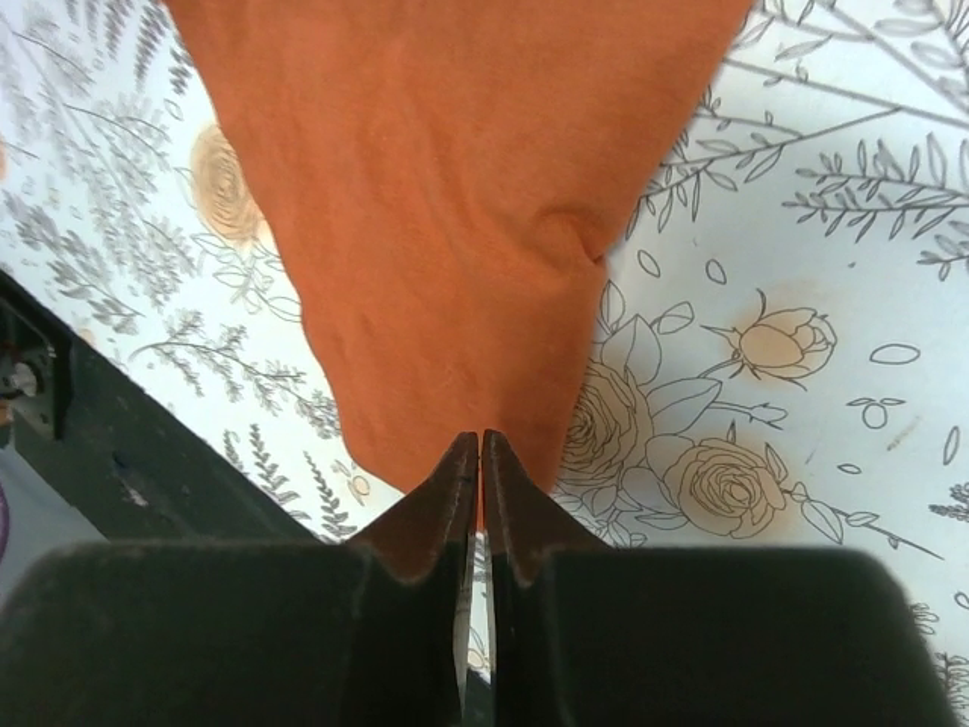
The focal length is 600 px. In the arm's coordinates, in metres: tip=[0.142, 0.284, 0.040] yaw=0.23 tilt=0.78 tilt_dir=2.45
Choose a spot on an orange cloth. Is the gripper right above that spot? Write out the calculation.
Orange cloth: pixel (448, 158)
Spot straight below the gripper: (513, 425)
Gap right in the image ≈ -0.021 m
Gap up in the image ≈ 0.070 m
Image right, in the arm's axes = (cos(yaw), sin(yaw)) = (cos(0.23), sin(0.23)) = (0.974, 0.228)
Image up, in the arm's axes = (-sin(yaw), cos(yaw)) = (-0.228, 0.974)
Move = gap right × image right + gap up × image up = -0.021 × (0.974, 0.228) + 0.070 × (-0.228, 0.974) = (-0.036, 0.063) m
New position = tip + move = (0.142, 0.284) + (-0.036, 0.063) = (0.106, 0.347) m
Length of the move = √((-0.036)² + 0.063²) = 0.073 m
Lined up (within 0.02 m)? 0.073 ≥ 0.02, so no
